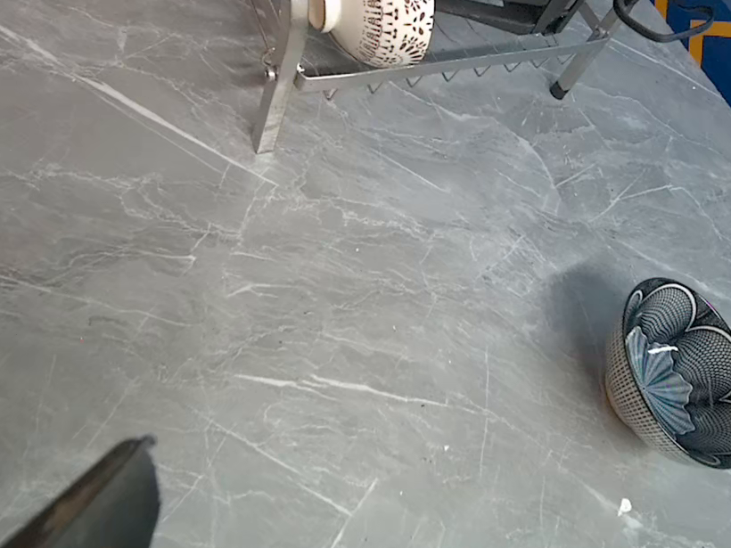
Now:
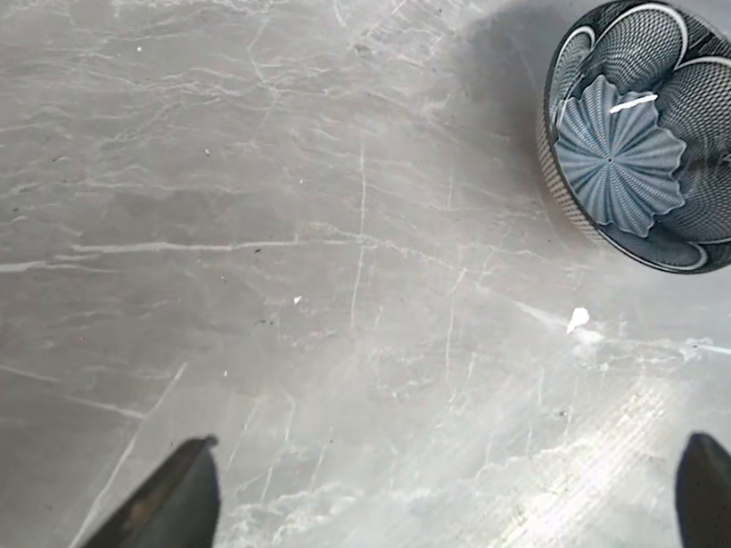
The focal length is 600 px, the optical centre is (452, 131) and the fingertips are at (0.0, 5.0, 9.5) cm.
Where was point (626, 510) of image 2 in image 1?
out of view
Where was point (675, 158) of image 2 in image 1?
[685, 395]
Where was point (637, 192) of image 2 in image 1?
[662, 415]
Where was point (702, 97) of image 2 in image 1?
[704, 354]
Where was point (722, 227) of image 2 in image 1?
[725, 445]
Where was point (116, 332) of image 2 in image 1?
[334, 445]
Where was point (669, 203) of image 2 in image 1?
[683, 427]
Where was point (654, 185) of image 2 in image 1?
[673, 413]
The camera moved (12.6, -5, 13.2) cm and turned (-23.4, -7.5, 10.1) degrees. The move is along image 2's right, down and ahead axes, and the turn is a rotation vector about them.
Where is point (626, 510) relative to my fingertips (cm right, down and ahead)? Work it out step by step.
In image 1: out of view, so can't triangulate
Estimated depth: about 25.9 cm
Right of the camera: about 7.5 cm
Down from the camera: about 15.4 cm
Offset = (right, down, depth) - fingertips = (7.5, 15.4, 25.9) - (0.0, 5.0, 9.5) = (7.5, 10.4, 16.4) cm
Would the fingertips close on that exact spot? no
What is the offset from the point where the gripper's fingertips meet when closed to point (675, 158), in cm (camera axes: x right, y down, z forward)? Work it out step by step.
In image 1: (685, 395)
Lens distortion: small
Without the rotation = (685, 395) rotated by (23.4, 7.5, -10.1) degrees = (781, 93)
Shift in x = 781 - 675 = 106 px
Pixels from centre = 781 - 452 = 329 px
Depth = (focal length * move right - pixels from centre * move ahead) / shift = (600 * 12.6 - 329 * 13.2) / 106 = (7560 - 4342.8) / 106 = 3217.2 / 106 = 30.4 cm
Right of the camera = (x - centre x) * depth / focal length = (675 - 452) * 30.4 / 600 = 11.3 cm
Down from the camera = (y - centre y) * depth / focal length = (158 - 131) * 30.4 / 600 = 1.4 cm
Offset = (right, down, depth) - fingertips = (11.3, 1.4, 30.4) - (0.0, 5.0, 9.5) = (11.3, -3.6, 20.9) cm
Would the fingertips close on that exact spot? no
